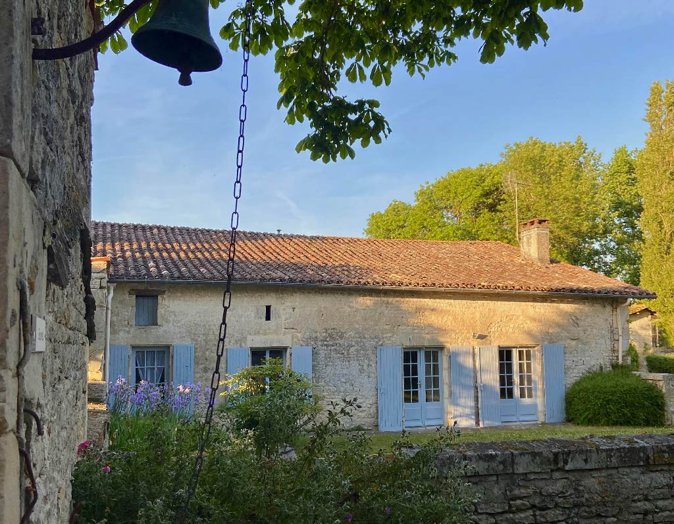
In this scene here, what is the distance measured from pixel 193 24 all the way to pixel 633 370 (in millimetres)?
14884

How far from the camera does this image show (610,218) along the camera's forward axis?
92.1 feet

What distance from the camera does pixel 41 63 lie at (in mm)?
1905

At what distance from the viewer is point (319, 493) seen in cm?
294

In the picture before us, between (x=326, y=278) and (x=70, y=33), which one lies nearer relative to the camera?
(x=70, y=33)

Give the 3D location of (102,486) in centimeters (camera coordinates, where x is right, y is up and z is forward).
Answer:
(-117, -113, 285)

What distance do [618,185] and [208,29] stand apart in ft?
99.2

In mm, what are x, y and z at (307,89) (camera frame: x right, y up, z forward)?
(-246, 1417, 4664)

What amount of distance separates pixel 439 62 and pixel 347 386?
8492 millimetres

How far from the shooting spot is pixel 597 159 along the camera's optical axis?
29.2 metres

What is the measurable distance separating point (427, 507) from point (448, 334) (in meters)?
10.3

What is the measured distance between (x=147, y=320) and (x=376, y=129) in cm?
788

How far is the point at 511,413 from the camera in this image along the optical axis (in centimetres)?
1359

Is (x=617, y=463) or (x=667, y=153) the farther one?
(x=667, y=153)

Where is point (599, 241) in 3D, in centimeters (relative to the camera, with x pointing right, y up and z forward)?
(1260, 96, 2725)

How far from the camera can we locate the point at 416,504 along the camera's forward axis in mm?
3088

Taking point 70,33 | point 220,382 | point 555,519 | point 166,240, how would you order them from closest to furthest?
point 70,33 < point 555,519 < point 220,382 < point 166,240

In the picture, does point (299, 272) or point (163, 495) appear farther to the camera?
point (299, 272)

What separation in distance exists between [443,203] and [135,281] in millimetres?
21032

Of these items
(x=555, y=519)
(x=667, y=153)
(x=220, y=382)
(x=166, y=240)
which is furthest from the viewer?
(x=667, y=153)

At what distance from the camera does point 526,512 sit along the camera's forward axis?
13.9 feet

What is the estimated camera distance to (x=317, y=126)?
468 centimetres

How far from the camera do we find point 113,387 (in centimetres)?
896
